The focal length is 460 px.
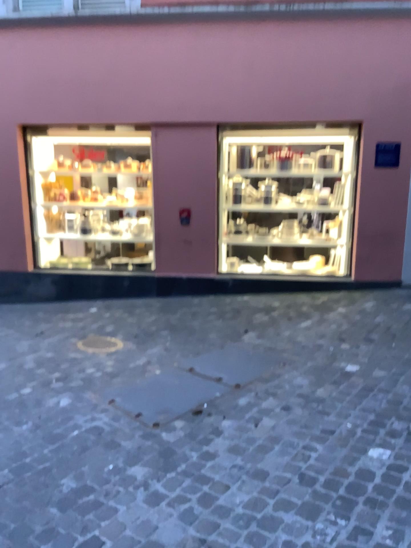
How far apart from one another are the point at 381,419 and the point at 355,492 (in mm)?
722

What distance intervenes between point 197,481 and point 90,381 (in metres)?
1.55

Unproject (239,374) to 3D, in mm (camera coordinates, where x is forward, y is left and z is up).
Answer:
(3385, -259, -786)

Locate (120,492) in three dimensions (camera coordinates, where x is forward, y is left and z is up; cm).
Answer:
(205, 38, -100)

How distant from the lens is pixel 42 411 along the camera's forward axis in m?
2.93

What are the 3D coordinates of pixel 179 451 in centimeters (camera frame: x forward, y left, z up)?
(237, 13, -95)

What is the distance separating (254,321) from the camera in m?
4.80

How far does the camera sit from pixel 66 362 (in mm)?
3863

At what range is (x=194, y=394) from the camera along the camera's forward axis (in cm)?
309

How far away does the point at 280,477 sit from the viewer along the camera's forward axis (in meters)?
2.08

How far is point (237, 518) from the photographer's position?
1.82 meters

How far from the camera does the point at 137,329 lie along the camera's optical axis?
15.6 ft

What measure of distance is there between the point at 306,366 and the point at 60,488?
6.51 ft

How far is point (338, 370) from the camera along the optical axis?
131 inches

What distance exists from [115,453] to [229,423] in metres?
0.66

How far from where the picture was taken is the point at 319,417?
263cm
